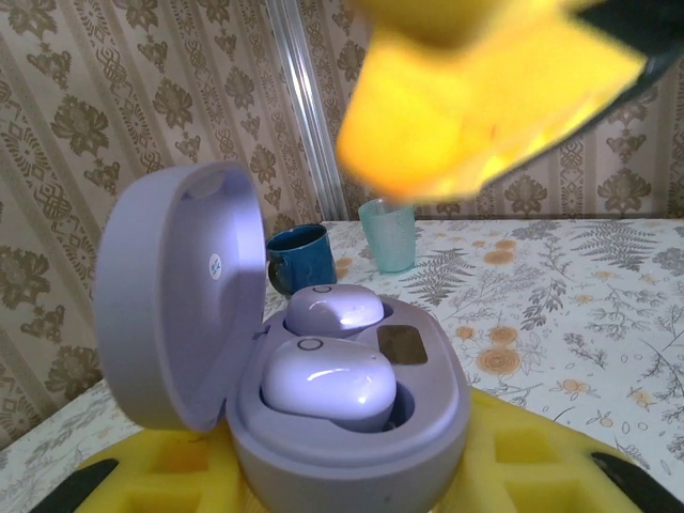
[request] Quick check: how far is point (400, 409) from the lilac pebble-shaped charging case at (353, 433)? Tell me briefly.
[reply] It comes to 0.5 inches.
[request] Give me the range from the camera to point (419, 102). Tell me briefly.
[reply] I'd estimate 2.8 inches.
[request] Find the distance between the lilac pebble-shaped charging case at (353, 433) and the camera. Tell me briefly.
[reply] 2.1 inches from the camera.
